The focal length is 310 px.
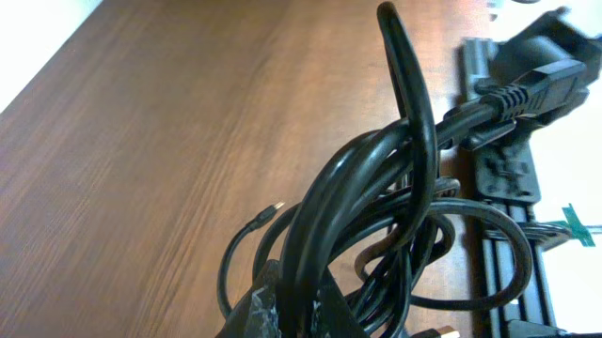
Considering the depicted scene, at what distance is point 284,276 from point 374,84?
456 mm

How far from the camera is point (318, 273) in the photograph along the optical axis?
0.08m

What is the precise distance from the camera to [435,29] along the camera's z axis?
553 mm

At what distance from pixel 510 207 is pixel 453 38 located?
336 millimetres

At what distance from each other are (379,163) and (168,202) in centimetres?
37.5

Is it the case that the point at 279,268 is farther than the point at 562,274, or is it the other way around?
the point at 562,274

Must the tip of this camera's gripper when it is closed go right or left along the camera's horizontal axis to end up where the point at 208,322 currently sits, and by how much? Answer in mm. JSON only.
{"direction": "left", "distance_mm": 99}

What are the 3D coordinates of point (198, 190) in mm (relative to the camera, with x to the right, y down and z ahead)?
(-139, 28, 411)

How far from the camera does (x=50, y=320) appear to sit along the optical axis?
33.7 cm

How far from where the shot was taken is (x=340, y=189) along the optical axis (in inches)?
3.29

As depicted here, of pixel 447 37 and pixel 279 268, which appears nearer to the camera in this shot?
pixel 279 268

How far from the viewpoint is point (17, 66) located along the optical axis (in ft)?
1.73

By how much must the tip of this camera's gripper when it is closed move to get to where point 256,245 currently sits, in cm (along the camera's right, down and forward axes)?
(-5.3, 5.8, 27.2)

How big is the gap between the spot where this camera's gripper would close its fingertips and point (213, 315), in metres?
0.28

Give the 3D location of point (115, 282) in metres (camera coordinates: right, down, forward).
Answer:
(-0.218, 0.132, 0.355)

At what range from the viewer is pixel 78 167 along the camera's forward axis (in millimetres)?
442

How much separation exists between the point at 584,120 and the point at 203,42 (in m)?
0.62

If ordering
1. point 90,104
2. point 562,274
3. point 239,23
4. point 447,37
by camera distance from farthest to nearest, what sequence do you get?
point 239,23, point 447,37, point 90,104, point 562,274

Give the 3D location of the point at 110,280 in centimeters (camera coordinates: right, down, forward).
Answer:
(-22.5, 13.1, 35.6)

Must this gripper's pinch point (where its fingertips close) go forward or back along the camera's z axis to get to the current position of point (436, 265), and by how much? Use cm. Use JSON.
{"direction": "forward", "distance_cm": 24.8}

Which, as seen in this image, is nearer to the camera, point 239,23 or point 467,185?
point 467,185

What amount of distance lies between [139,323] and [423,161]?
0.36m

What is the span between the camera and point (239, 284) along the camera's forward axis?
1.134ft

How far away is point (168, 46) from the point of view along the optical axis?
571 mm

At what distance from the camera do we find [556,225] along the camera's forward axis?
319 millimetres

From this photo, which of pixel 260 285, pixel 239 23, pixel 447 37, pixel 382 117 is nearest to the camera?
pixel 260 285

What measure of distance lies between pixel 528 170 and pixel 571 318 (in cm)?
16.1
